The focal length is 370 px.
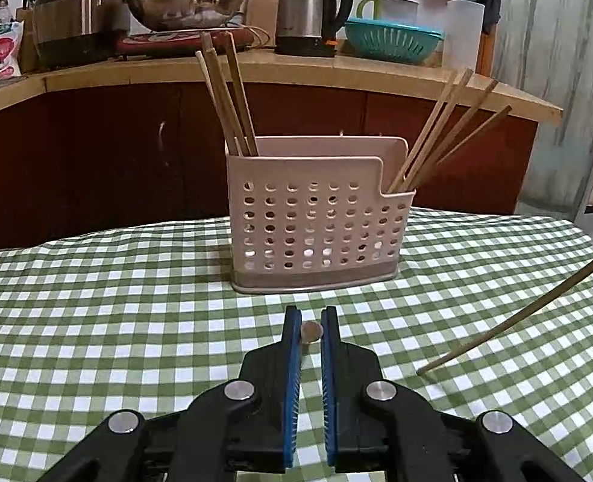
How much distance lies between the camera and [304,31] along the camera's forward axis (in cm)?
75.2

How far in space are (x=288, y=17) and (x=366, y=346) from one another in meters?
0.752

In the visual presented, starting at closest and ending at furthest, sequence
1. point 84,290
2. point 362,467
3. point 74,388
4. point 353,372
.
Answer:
1. point 362,467
2. point 353,372
3. point 74,388
4. point 84,290

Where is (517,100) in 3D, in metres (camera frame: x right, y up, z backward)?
(0.418, 0.263, -0.577)

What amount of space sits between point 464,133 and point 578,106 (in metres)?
1.204

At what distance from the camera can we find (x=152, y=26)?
0.759m

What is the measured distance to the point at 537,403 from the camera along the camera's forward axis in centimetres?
25.1

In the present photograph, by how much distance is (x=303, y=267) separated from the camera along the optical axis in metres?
0.368

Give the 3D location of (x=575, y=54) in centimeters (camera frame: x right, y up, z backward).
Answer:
(122.6, 81.4, -113.5)

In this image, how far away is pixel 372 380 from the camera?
0.085 meters

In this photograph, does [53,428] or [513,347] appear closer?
[53,428]

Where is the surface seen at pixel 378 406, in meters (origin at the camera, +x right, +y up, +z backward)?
(0.017, -0.036, -0.073)

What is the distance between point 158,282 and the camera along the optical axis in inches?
14.95

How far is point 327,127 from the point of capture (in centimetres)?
67.0

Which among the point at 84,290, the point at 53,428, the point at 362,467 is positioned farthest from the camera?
the point at 84,290

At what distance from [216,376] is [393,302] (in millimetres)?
193

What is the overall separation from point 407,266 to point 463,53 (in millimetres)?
746

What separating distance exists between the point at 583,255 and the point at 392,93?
43.1cm

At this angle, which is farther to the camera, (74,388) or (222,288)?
(222,288)

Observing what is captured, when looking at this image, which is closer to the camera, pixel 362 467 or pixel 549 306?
pixel 362 467

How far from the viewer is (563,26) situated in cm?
108.6

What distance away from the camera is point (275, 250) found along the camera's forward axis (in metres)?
0.353

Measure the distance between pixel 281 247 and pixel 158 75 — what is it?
497 millimetres
